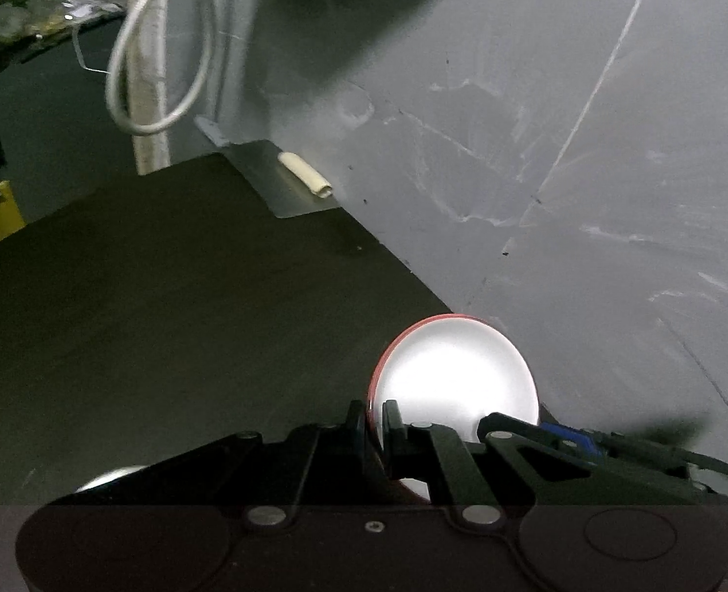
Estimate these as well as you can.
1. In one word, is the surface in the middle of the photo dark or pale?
Dark
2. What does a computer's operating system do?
It manages the computer's hardware and lets other programs run.
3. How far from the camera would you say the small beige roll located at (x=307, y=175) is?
41 cm.
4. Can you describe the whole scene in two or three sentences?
A black gripper reaches over a dark surface towards a round, white-centred object with a red rim. Farther back, a small cream-coloured cylinder lies on a flat grey piece beside a scuffed grey panel. A pale cable hangs in a loop at the upper left.
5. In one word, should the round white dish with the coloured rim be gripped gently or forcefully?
Gently
